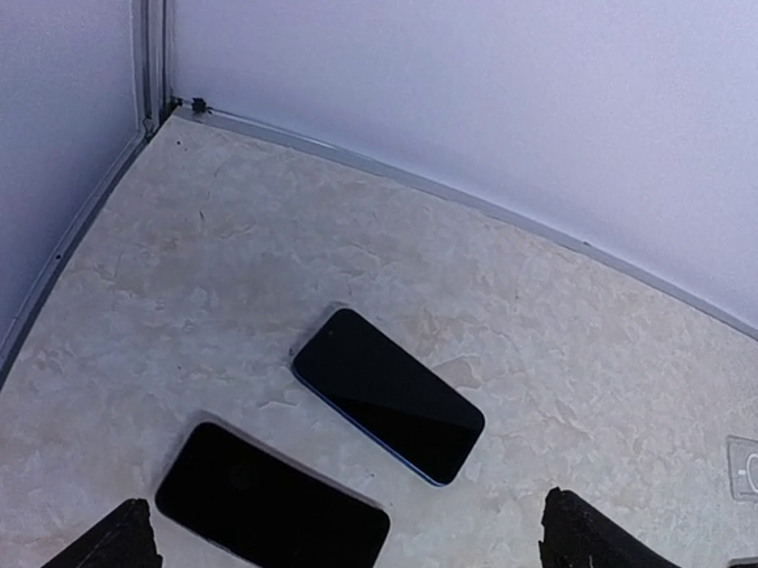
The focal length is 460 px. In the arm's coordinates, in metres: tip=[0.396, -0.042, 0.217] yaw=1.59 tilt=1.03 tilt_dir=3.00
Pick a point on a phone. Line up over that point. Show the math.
Phone: at (293, 525)
Where the gripper would land: (266, 544)
Error right in the image ~ 0.017 m
Error up in the image ~ 0.014 m
Image right, in the arm's axes = (cos(yaw), sin(yaw)) = (cos(1.59), sin(1.59)) = (-0.019, 1.000)
Image up, in the arm's axes = (-sin(yaw), cos(yaw)) = (-1.000, -0.019)
Move = error right * image right + error up * image up = 0.017 * (-0.019, 1.000) + 0.014 * (-1.000, -0.019) = (-0.014, 0.017) m
Target = tip + move = (0.396, -0.042) + (-0.014, 0.017) = (0.382, -0.025) m
Length of the move = sqrt((-0.014)**2 + 0.017**2) = 0.022 m
Already lined up (within 0.02 m)? 0.022 >= 0.02, so no
